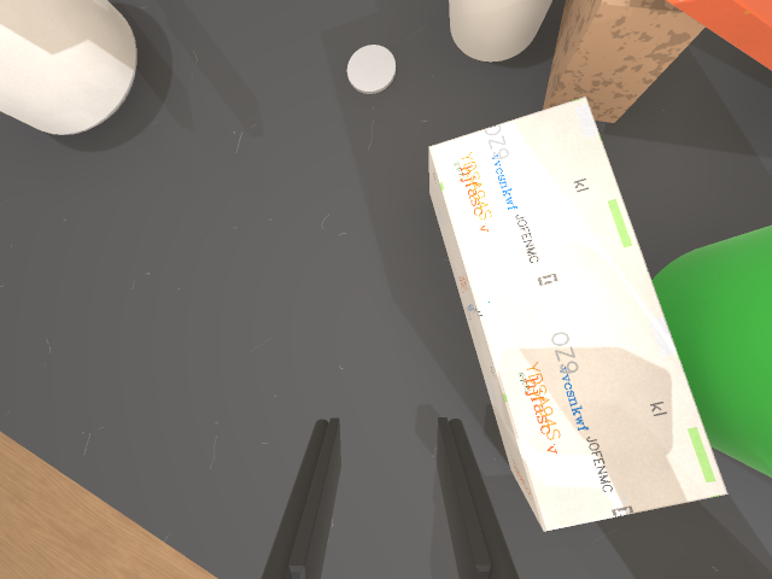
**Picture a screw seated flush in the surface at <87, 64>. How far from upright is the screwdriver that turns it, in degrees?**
90

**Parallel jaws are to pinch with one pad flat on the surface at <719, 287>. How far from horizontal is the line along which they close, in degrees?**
2

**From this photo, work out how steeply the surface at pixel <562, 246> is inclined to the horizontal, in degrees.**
0

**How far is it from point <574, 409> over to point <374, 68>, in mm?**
163

